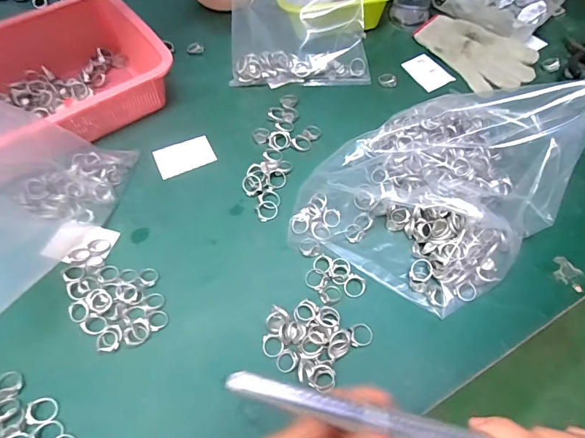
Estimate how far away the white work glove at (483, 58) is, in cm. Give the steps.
Edge pixels: (413, 33), (534, 80)
True size: about 21.1 cm
Size in pixels = sqrt((534 - 413)^2 + (80 - 33)^2) = 130 px
Focal length: about 420 px
Depth = focal length * true size / size in pixels = 420 * 21.1 / 130 = 68.2 cm
